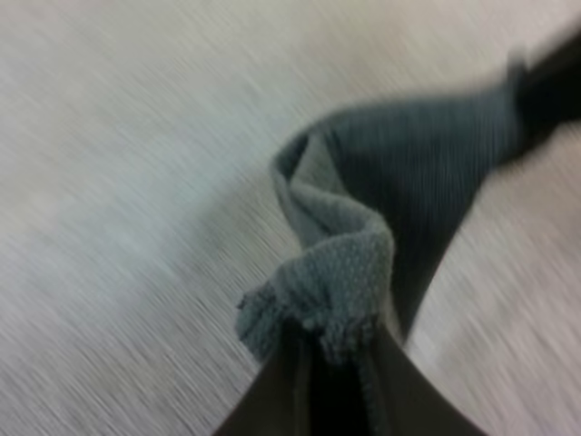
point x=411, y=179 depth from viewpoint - 8.2 in
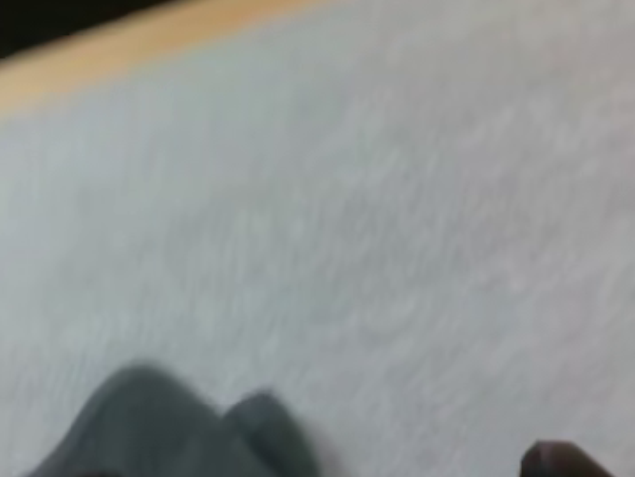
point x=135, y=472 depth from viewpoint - 16.8 in
